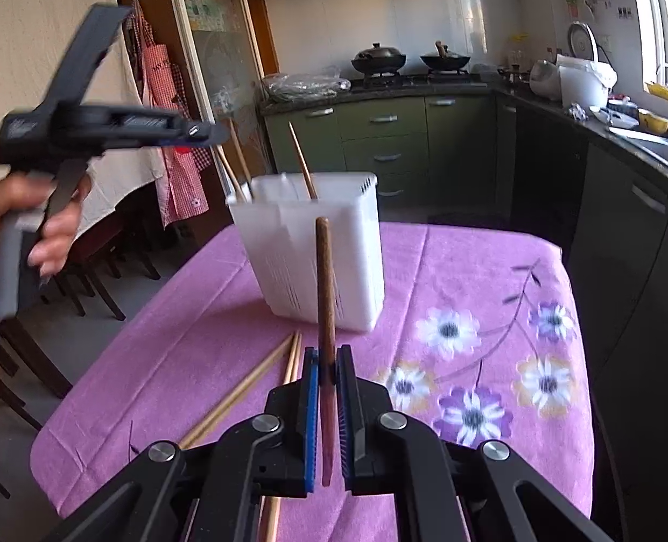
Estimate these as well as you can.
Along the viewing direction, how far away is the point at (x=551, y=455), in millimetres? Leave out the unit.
201
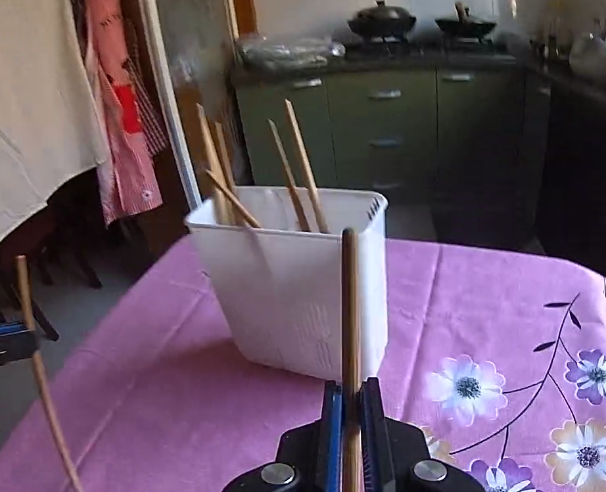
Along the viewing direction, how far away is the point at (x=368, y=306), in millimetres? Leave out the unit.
281
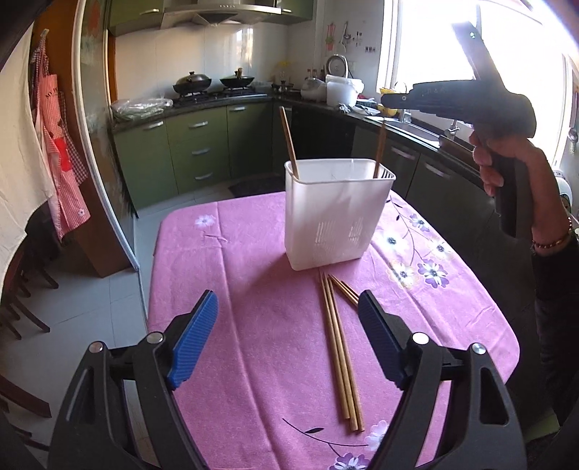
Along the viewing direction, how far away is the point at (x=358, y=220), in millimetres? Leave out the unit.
301
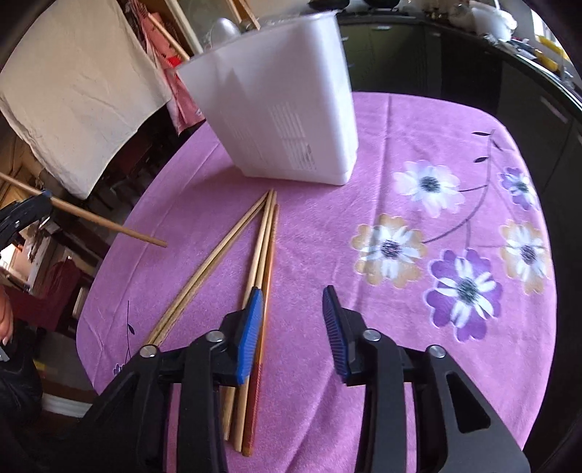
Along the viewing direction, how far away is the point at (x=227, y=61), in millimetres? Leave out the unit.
122
